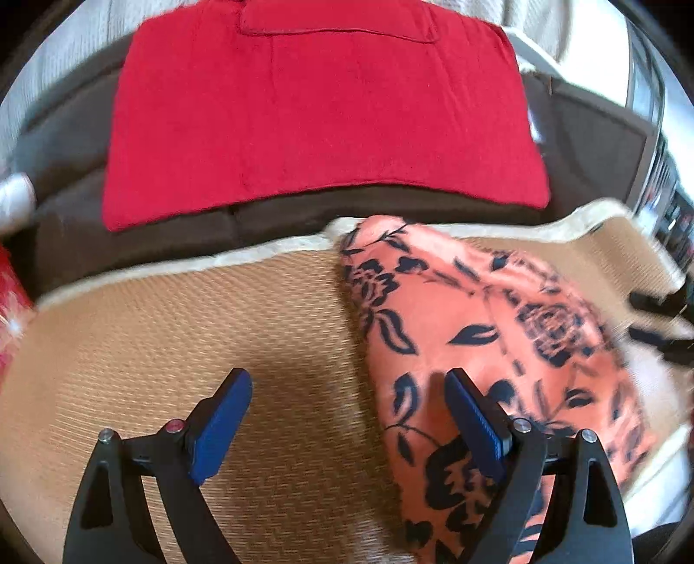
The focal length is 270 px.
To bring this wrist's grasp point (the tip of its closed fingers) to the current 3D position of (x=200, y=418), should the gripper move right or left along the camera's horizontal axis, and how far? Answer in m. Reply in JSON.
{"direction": "left", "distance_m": 0.048}

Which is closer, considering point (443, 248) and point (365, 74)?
point (443, 248)

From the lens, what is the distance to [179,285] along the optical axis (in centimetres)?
26.7

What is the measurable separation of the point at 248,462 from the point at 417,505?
118mm

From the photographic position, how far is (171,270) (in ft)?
0.981

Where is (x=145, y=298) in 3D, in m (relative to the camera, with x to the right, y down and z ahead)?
(-0.237, 0.002, 0.252)

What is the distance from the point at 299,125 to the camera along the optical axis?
339 mm

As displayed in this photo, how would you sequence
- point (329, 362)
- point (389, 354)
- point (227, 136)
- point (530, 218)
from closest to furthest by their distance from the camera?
1. point (389, 354)
2. point (329, 362)
3. point (227, 136)
4. point (530, 218)

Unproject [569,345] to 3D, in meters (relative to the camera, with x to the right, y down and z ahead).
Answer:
(0.167, 0.036, 0.145)

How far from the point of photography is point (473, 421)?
0.260 ft

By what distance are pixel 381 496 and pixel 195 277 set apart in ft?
0.959

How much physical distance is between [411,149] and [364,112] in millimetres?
99

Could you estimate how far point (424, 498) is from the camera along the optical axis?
90mm

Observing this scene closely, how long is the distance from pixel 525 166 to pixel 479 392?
1.873 ft

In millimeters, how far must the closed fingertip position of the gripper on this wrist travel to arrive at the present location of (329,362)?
82

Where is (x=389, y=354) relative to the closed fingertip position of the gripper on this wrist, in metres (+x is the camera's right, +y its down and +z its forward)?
(0.025, -0.002, 0.018)

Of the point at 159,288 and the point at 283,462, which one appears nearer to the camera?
the point at 283,462

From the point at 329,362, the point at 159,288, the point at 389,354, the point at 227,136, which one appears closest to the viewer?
the point at 389,354

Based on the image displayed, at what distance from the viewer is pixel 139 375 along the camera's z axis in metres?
0.184

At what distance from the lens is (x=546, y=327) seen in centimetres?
16.2

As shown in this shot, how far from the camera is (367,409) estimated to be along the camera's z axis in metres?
0.181

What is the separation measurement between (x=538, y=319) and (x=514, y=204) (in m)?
0.395

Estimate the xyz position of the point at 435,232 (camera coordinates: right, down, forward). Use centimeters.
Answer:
(8.0, -5.6, 22.3)

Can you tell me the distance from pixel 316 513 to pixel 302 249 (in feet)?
0.920

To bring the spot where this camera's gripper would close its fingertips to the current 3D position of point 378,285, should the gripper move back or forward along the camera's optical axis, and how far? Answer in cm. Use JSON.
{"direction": "forward", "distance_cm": 5.4}

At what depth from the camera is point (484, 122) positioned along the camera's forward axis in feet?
1.276

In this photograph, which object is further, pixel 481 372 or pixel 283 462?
pixel 283 462
